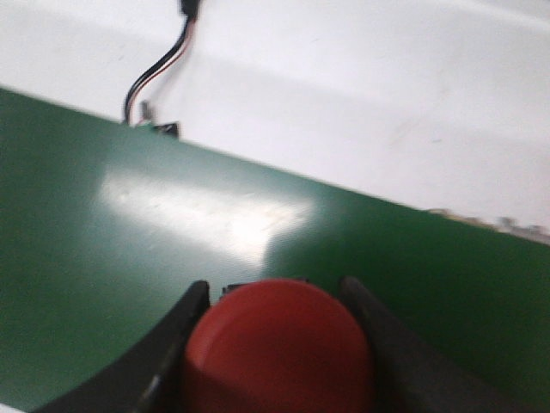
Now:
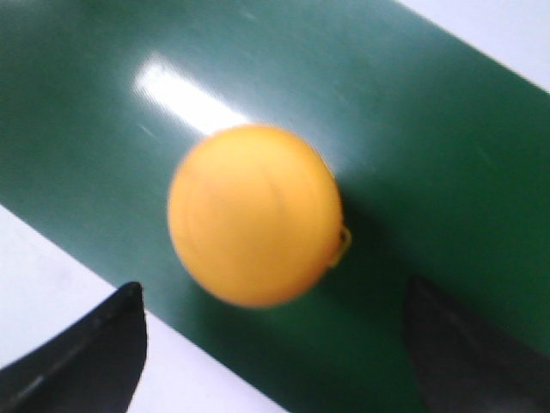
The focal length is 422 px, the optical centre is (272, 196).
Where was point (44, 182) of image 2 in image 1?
out of view
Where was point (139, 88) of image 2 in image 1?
out of view
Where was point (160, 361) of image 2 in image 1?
out of view
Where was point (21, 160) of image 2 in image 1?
out of view
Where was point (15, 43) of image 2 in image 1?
out of view
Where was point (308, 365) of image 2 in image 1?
out of view
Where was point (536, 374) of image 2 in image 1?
on the gripper
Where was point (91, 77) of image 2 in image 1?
out of view
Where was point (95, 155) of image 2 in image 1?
out of view
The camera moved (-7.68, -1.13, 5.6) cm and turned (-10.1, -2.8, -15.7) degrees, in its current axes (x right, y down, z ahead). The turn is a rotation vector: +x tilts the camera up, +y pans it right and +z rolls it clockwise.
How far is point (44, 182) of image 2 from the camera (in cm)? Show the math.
In image 1: out of view, so can't triangulate
Estimated depth ≈ 17.2 cm
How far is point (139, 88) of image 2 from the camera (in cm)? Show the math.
In image 1: out of view, so can't triangulate
Estimated depth ≈ 16.8 cm
